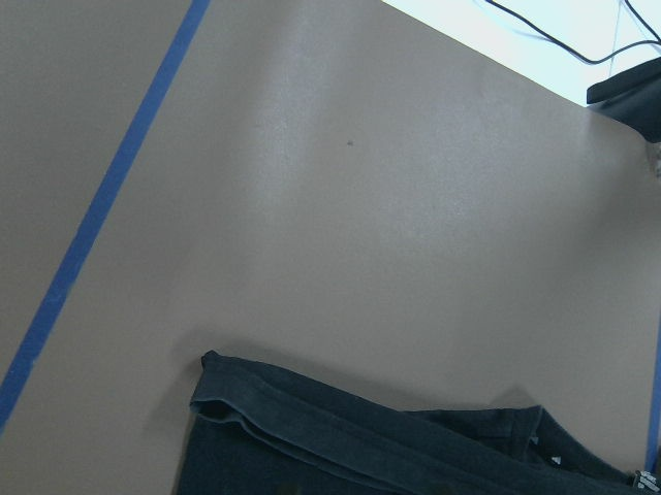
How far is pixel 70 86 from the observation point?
0.890 feet

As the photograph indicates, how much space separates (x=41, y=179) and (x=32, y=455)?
14.0cm

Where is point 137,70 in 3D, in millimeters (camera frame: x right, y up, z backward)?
(-115, 107, -285)

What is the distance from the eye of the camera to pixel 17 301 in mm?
242

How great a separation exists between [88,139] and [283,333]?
6.09 inches

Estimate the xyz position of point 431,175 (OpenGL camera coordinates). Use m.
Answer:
(0.069, 0.051, -0.331)

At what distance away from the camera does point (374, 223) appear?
1.018 feet

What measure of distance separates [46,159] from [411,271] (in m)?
0.221

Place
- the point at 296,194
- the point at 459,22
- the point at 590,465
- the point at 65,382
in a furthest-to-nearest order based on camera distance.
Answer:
1. the point at 459,22
2. the point at 590,465
3. the point at 296,194
4. the point at 65,382

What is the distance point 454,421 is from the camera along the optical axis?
296 millimetres

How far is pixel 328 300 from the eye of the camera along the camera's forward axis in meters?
0.291

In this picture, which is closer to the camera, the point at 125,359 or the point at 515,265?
the point at 125,359

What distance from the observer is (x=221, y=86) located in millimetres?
298

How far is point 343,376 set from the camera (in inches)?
11.18

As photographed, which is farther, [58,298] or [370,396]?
[370,396]

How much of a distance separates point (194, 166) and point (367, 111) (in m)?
0.122

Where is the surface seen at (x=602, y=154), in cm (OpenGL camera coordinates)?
(21.7, 7.7, -38.2)

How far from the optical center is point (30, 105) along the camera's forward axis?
0.263 meters

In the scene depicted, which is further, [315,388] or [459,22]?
[459,22]

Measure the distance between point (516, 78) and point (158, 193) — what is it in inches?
11.01

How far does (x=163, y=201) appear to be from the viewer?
0.898ft

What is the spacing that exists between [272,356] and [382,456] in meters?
0.086

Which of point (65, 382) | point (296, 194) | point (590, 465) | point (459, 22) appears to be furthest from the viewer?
point (459, 22)
